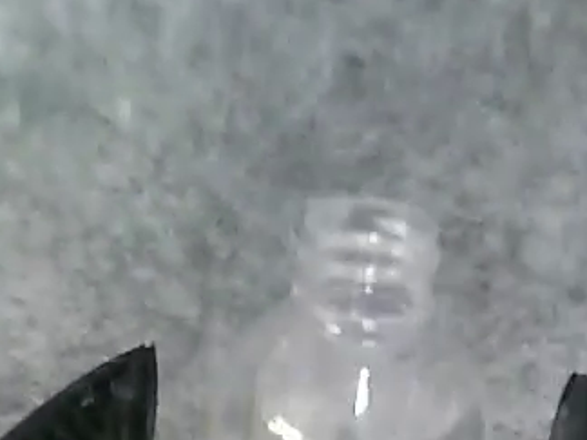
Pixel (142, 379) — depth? 12.2 centimetres
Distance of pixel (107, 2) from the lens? 11.9 centimetres
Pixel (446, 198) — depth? 13.3 centimetres
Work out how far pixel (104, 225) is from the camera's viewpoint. 13.0 centimetres
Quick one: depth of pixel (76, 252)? 13.2 centimetres
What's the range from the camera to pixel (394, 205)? 13.3 centimetres
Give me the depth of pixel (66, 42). 12.0 centimetres
